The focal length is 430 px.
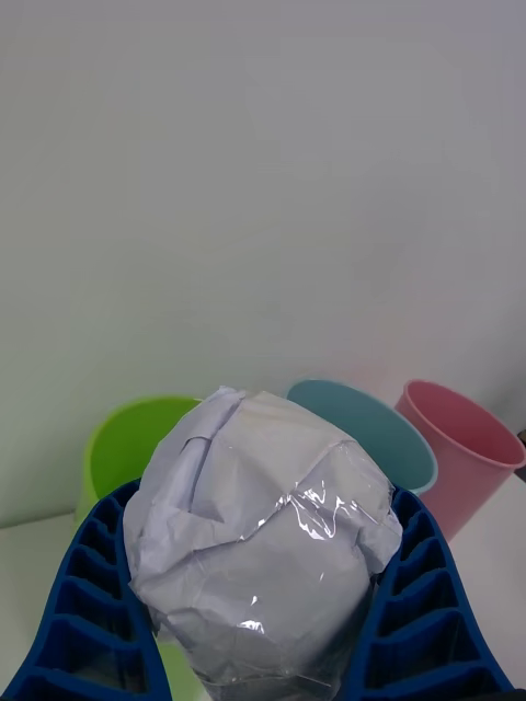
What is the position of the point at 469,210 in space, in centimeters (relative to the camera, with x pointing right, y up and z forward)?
(28.7, 19.6, 59.1)

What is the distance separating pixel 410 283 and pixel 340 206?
0.644 feet

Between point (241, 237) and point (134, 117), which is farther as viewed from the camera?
point (241, 237)

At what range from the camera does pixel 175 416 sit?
361 millimetres

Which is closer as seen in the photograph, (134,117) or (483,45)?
(134,117)

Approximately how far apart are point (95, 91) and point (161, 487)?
304 millimetres

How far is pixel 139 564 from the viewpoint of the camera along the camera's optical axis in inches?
3.41

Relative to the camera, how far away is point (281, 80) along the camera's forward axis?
356mm

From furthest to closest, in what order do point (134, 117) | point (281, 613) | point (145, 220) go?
point (145, 220), point (134, 117), point (281, 613)

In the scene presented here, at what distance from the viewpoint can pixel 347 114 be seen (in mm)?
408

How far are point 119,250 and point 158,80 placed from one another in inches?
5.16

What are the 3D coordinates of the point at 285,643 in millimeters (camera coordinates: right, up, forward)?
(5, -56, 82)

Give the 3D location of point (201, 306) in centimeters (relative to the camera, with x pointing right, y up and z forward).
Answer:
(-6.1, 4.7, 43.6)

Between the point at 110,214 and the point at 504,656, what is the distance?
658 millimetres

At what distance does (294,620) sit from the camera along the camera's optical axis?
0.275ft

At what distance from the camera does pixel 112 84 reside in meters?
0.296

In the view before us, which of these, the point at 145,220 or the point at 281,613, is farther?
the point at 145,220

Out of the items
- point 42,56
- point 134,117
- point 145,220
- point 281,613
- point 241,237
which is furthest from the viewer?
point 241,237

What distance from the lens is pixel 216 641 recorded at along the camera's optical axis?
0.083m

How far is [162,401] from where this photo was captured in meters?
0.345

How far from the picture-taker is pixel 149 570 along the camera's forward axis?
0.086 m

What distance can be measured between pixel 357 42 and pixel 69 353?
0.375 m

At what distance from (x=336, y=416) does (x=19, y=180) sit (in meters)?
0.383
